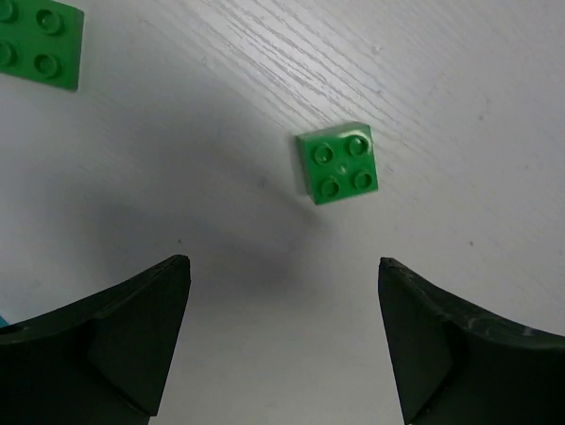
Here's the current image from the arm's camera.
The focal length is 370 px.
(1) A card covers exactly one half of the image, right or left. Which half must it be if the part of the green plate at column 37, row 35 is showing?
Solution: right
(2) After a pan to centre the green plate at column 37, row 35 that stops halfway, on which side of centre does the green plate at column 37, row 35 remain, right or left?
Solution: left
